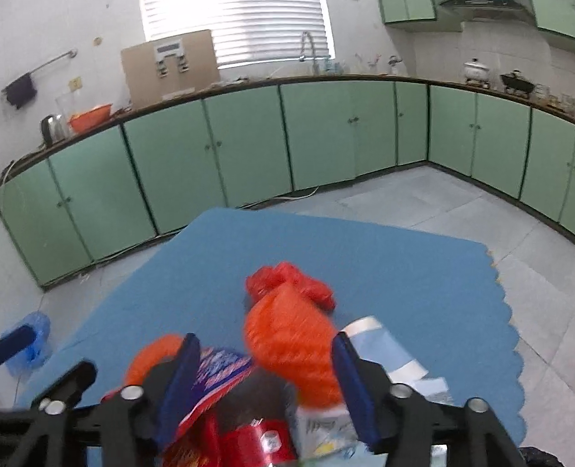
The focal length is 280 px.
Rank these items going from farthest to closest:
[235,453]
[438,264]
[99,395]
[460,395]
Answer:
[438,264]
[99,395]
[460,395]
[235,453]

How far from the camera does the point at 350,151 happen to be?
1.85m

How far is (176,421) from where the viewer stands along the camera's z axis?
70 mm

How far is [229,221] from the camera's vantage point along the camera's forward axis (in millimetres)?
533

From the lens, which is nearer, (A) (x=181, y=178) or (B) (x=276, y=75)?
(A) (x=181, y=178)

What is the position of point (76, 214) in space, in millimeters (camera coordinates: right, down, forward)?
(-1150, -144, 1210)

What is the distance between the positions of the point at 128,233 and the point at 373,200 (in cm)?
150.0

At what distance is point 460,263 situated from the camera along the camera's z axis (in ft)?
1.14

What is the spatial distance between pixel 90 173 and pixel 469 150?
256.8 cm

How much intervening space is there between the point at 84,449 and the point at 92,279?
1.67 m

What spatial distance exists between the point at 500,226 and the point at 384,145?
1030 millimetres

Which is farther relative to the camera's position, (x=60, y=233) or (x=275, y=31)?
(x=275, y=31)

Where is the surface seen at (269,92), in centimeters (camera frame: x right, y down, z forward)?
(-8.8, -80.8, 144.4)

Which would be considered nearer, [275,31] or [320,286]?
[320,286]

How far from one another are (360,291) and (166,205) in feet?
4.56

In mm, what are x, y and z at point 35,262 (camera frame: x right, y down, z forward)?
(-1509, 118, 1154)

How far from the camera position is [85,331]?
308 mm

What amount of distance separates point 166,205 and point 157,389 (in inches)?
60.92

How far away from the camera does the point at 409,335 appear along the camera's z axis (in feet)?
0.87

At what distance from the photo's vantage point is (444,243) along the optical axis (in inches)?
15.57

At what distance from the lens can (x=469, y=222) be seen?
4.602ft

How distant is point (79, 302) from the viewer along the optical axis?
115.0 cm

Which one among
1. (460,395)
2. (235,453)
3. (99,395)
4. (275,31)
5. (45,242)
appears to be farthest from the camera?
(275,31)
